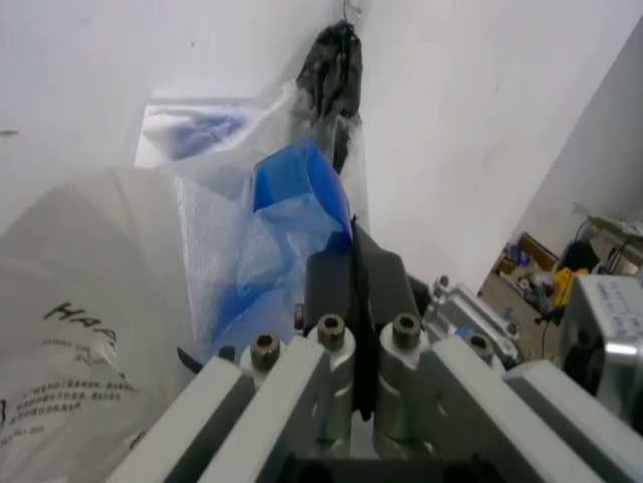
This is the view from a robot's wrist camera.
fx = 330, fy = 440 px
The distance between the lens and the surface at (209, 394) is 0.069 m.
The distance of the surface at (554, 38) from the surface at (186, 147) is about 0.518 m.
The surface at (186, 147) is at a depth of 0.284 m.
The surface at (314, 218) is at a depth of 0.140 m.
The distance separating the surface at (326, 104) and the surface at (221, 36) is roughly 0.103 m.
In camera coordinates, the surface at (221, 36) has a depth of 0.284 m.
The surface at (554, 38) appears at a camera distance of 0.469 m.
